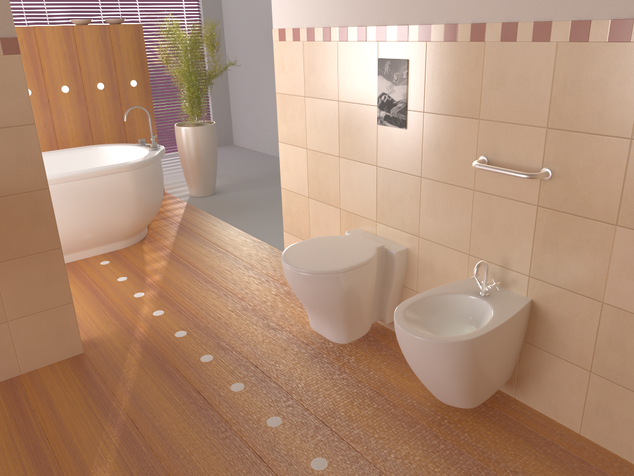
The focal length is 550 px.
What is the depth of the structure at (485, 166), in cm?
190.8
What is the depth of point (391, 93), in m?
2.30
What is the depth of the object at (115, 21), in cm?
460.4
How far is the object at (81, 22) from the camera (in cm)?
445.1
